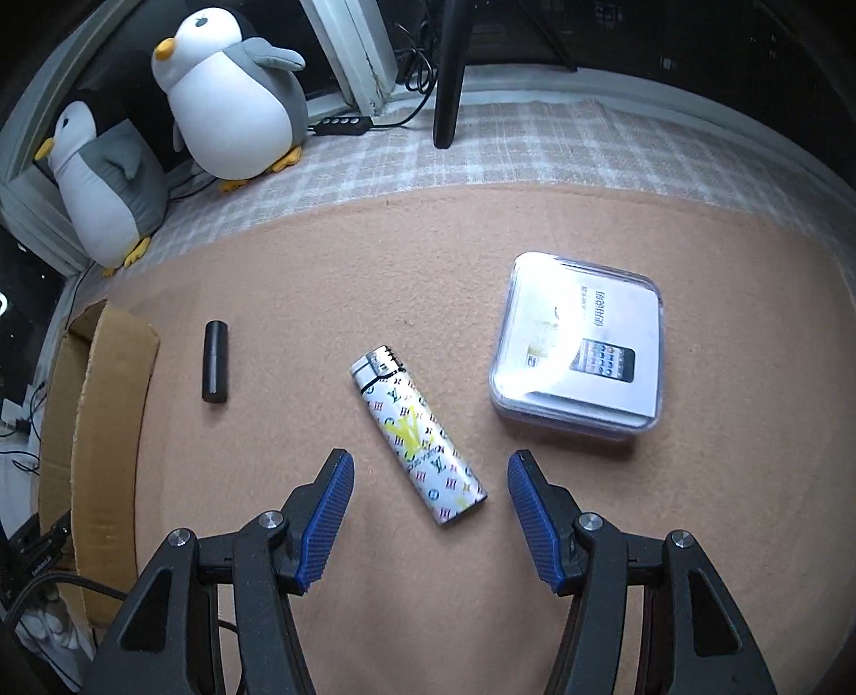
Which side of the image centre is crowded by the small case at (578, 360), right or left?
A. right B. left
A.

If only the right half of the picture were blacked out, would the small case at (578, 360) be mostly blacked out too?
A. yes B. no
A.

